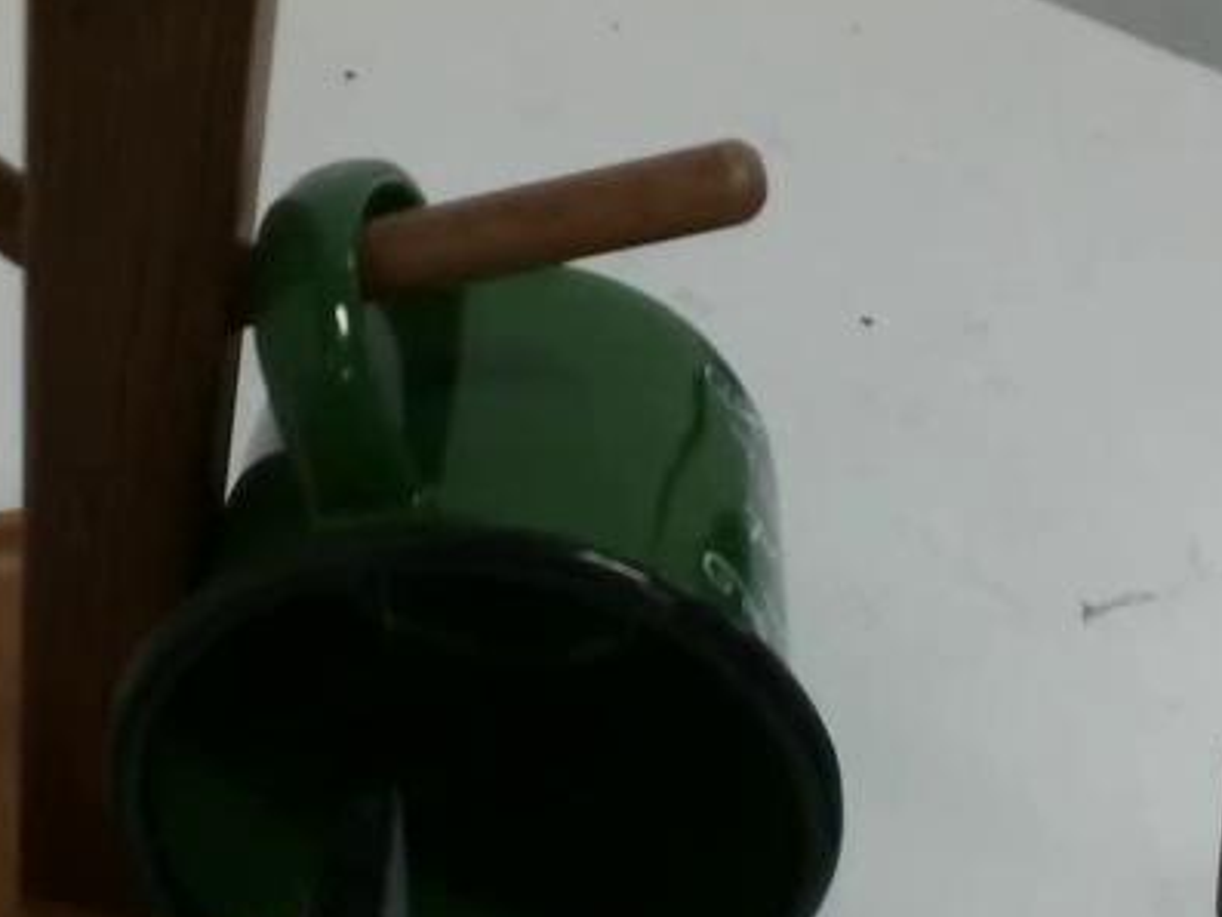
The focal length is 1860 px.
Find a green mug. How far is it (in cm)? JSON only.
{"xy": [601, 767], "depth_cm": 25.3}
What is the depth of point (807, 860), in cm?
21.8
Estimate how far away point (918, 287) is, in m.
0.49
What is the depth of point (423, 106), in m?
0.50
